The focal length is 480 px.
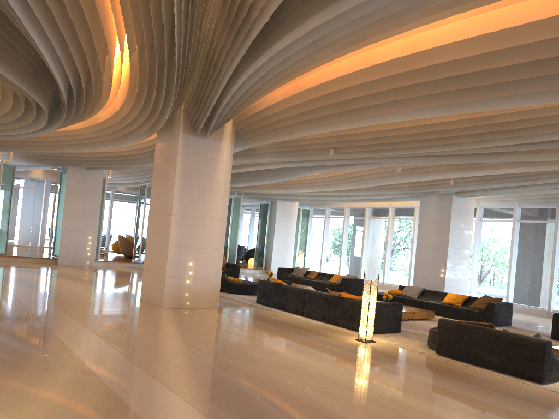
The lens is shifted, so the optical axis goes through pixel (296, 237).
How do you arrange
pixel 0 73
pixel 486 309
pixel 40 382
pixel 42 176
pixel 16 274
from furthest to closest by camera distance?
1. pixel 42 176
2. pixel 16 274
3. pixel 486 309
4. pixel 0 73
5. pixel 40 382

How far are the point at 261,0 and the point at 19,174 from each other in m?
22.3

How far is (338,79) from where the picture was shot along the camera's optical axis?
7.12 m

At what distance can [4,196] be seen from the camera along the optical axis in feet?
54.8

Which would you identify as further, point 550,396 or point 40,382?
point 550,396

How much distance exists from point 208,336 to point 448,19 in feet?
17.4

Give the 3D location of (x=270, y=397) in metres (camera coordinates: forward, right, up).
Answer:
(4.75, -0.25, -1.57)

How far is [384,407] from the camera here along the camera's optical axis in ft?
15.6

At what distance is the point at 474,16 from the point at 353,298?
5383mm

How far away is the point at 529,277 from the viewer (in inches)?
622

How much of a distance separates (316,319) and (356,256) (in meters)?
12.6

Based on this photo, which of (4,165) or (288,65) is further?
(4,165)

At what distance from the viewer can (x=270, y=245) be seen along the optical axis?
2301 centimetres

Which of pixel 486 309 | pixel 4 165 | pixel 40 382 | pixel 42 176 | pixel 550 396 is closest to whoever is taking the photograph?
pixel 40 382

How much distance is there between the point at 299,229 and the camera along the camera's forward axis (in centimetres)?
2434

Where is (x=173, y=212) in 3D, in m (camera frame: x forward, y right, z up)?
(9.65, -2.45, 0.50)

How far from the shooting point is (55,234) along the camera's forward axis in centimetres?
1793

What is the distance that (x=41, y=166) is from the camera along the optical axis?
18.9 m

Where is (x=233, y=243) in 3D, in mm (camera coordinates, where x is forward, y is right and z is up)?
(22174, -2856, -283)

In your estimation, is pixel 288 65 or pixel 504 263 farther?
pixel 504 263

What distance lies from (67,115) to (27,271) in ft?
19.5

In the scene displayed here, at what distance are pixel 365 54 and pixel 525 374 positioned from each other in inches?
186

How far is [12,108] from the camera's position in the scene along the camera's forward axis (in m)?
10.8
